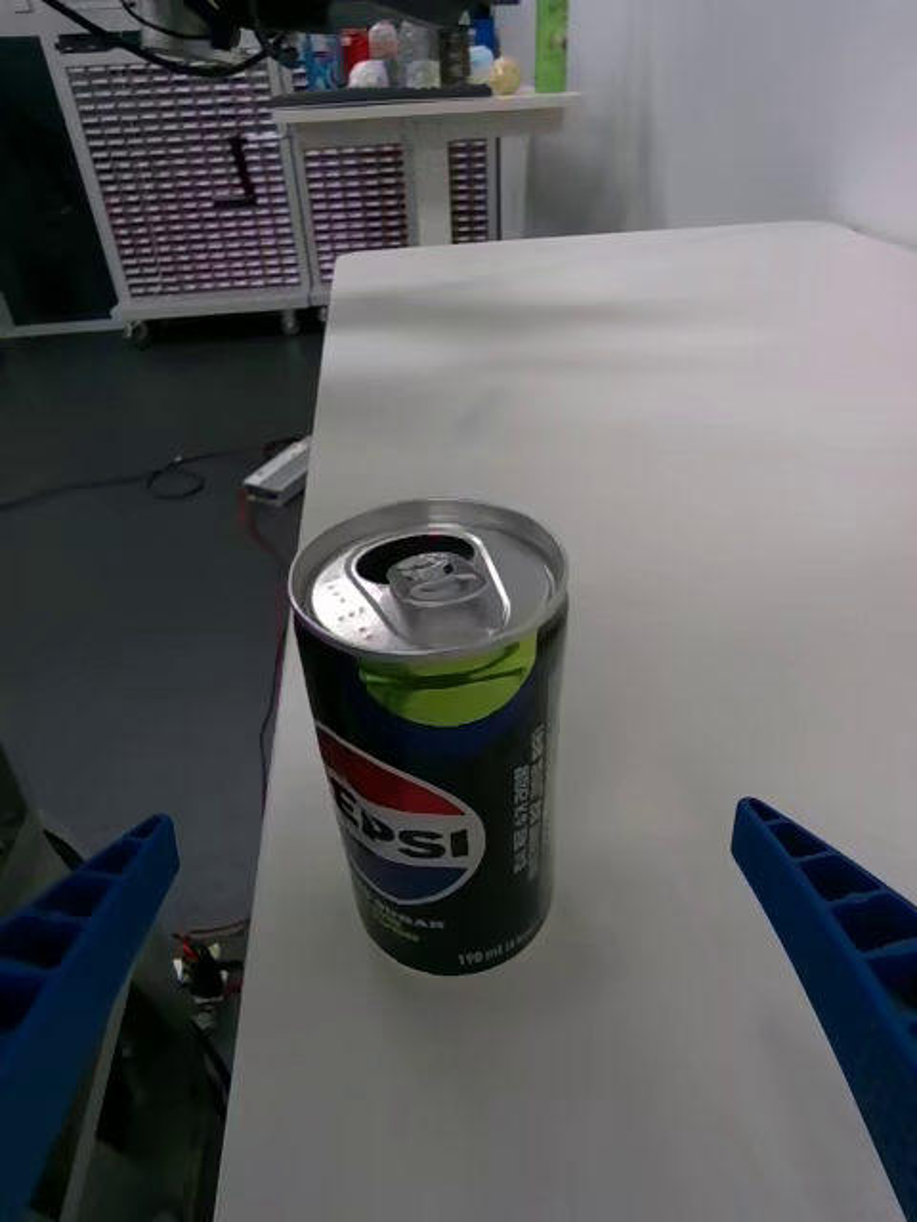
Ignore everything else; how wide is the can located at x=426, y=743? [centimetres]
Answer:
4.6cm
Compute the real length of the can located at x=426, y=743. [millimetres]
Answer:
112mm
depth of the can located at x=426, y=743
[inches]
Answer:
5.2in
